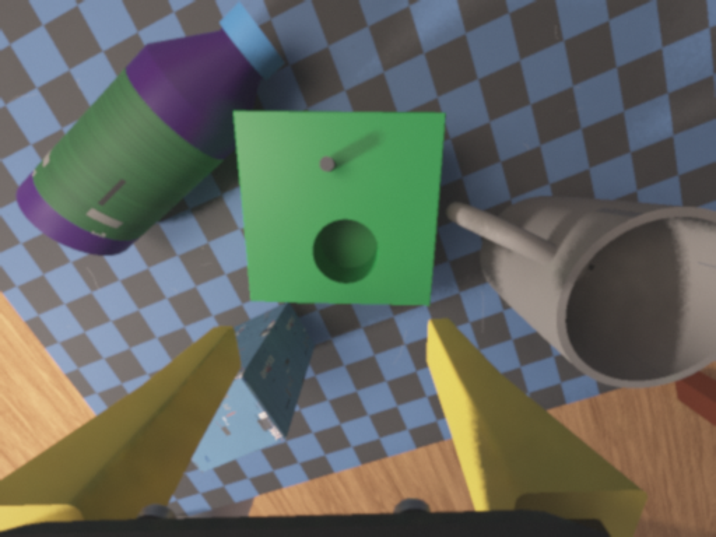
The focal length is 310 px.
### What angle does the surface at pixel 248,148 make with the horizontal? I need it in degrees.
0°

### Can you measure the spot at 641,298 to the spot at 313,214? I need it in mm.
176 millimetres

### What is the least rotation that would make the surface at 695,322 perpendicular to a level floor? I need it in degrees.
0°

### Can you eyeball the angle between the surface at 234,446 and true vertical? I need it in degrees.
90°

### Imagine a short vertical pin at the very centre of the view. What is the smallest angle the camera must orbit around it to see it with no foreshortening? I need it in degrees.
73°

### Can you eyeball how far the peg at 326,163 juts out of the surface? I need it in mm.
9 millimetres

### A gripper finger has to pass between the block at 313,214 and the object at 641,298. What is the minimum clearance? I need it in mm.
9 millimetres

